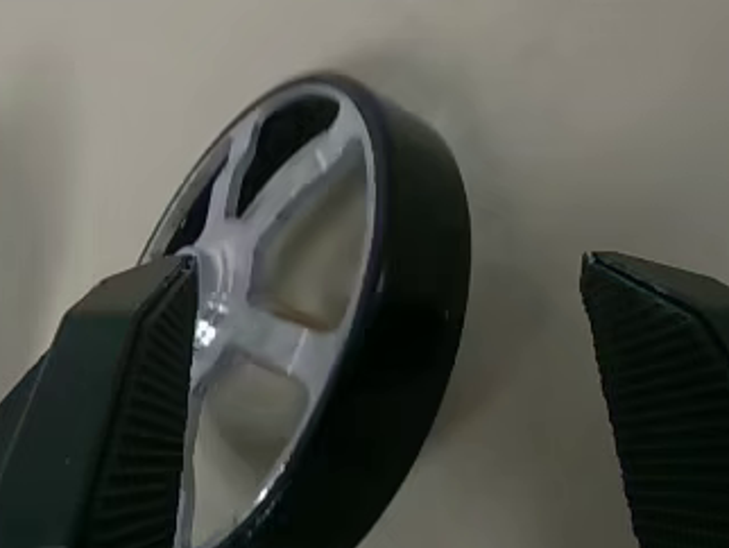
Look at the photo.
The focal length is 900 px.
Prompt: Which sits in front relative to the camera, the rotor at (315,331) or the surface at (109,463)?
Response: surface at (109,463)

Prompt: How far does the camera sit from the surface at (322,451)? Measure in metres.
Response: 0.113

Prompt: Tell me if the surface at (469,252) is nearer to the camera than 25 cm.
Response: yep

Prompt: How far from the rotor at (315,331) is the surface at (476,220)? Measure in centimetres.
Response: 3.0

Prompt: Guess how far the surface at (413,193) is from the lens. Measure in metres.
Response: 0.118

